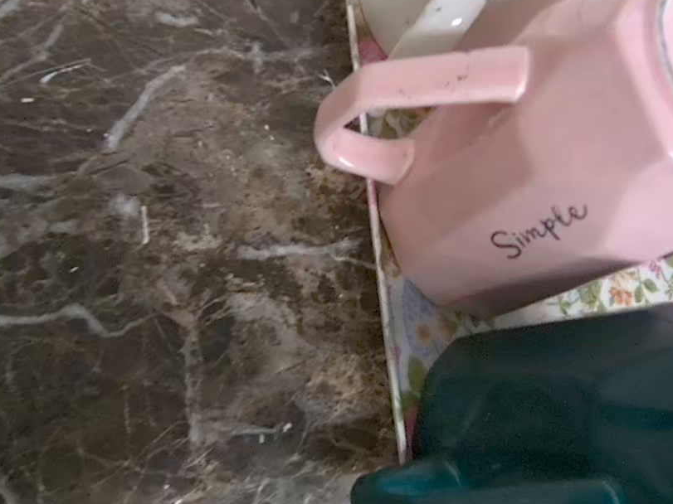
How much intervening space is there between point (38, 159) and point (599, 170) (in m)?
0.169

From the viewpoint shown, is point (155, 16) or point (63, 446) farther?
point (155, 16)

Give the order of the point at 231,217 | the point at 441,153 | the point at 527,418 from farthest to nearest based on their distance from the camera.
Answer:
1. the point at 231,217
2. the point at 441,153
3. the point at 527,418

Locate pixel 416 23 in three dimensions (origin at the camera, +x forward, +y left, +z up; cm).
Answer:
(19.5, -2.9, 7.6)

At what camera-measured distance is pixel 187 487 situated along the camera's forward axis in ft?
0.578

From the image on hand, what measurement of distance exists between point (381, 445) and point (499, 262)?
0.245ft

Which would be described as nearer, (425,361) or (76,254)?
(76,254)

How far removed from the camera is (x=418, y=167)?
19.0 cm

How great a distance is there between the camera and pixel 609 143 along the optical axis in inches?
5.35

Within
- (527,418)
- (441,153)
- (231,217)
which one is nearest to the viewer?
(527,418)

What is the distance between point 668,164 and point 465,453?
9.1 cm

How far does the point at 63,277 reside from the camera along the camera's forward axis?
0.177 meters

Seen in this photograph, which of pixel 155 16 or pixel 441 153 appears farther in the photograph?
pixel 155 16

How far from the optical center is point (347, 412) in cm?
20.0

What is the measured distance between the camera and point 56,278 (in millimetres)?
177

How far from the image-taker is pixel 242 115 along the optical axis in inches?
8.36

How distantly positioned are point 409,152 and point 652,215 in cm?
8.1

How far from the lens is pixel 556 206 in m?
0.153

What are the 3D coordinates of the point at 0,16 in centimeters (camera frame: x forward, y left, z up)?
(18.9, 11.3, 7.4)

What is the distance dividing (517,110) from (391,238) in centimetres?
7.3

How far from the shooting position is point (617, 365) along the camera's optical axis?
0.137m

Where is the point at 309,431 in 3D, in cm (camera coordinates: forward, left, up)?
(19.3, 0.9, -5.7)
